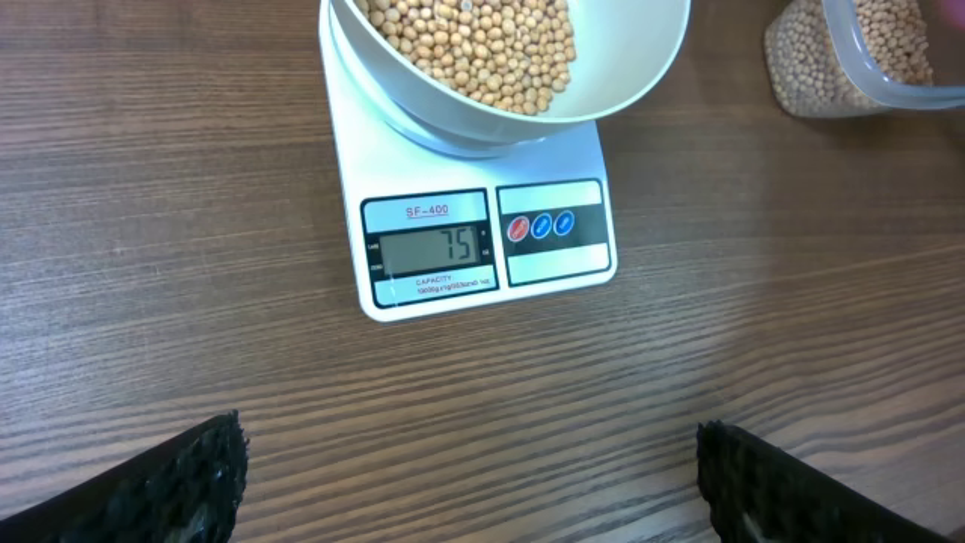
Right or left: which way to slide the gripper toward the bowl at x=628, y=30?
Hmm, right.
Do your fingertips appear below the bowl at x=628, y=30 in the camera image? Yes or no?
Yes.
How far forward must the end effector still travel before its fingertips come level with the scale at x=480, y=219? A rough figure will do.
Estimated 18 centimeters.
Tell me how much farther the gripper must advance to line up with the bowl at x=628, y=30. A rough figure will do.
Approx. 21 centimeters.
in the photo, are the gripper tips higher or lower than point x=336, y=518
In the photo, the gripper tips appear higher than point x=336, y=518.
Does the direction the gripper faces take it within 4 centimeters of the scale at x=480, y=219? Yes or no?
yes
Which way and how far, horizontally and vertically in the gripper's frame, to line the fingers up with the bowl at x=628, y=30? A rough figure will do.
Move the gripper 7 centimeters right and 7 centimeters up.
